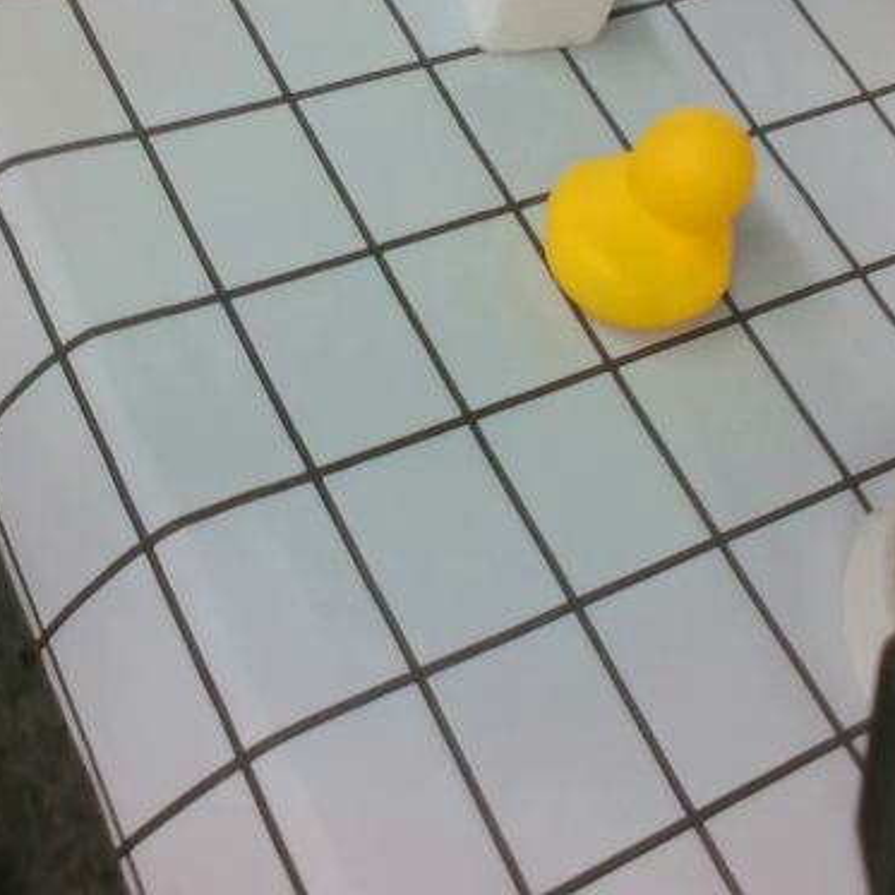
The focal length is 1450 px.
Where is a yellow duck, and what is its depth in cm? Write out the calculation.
Position in the image: (637, 236)
Edge pixels: (617, 322), (672, 113)
Apparent span = sqrt((672 - 617)^2 + (322 - 113)^2) = 216 px
Physical span: about 5.3 cm
Distance = focal length * physical span / apparent span = 1450 * 5.3 / 216 = 35.6 cm
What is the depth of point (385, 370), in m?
0.35
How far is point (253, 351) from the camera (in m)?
0.34
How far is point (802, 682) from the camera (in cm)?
33.0
